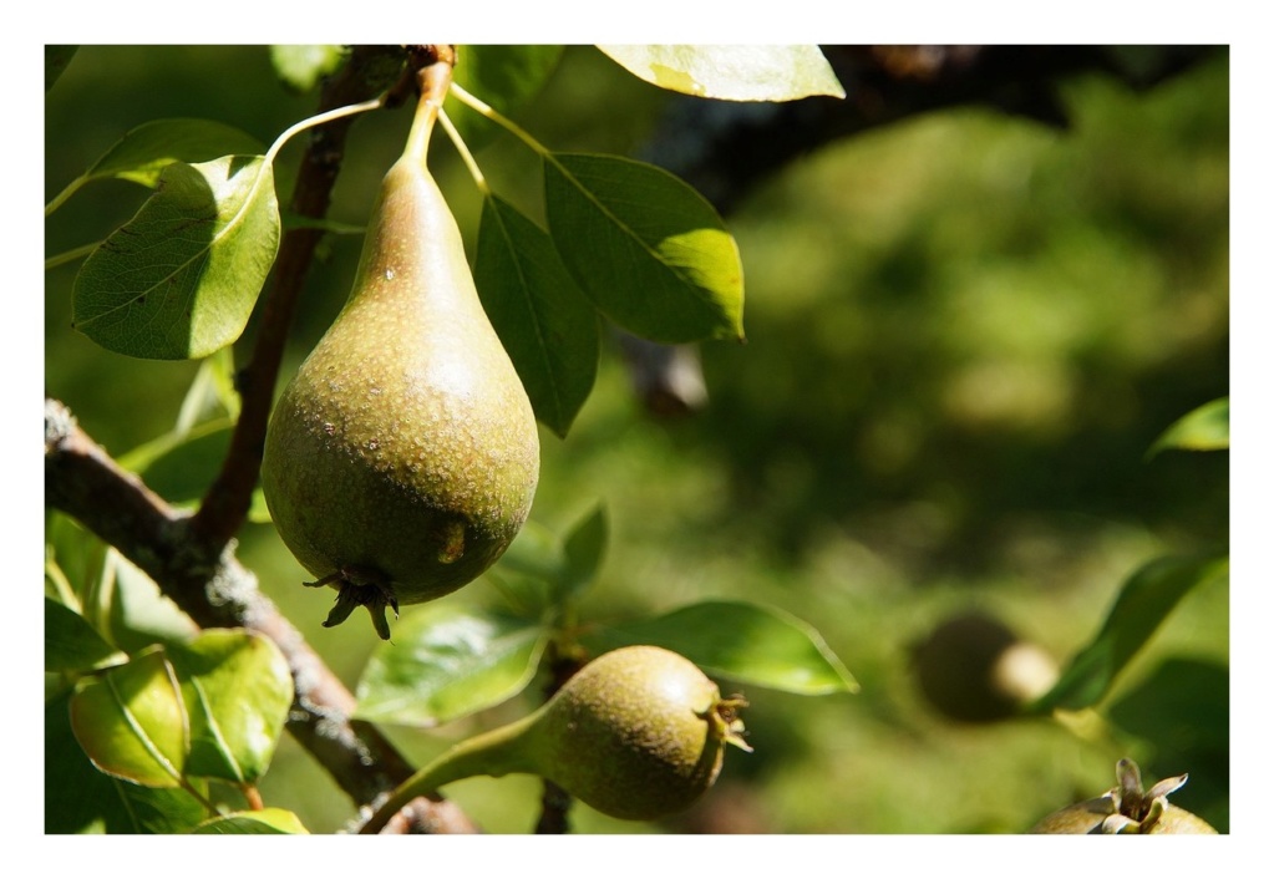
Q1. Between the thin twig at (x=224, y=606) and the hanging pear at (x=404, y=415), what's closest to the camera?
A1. hanging pear

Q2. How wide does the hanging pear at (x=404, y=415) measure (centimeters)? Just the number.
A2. 4.2

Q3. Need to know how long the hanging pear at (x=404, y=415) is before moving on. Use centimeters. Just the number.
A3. 9.2

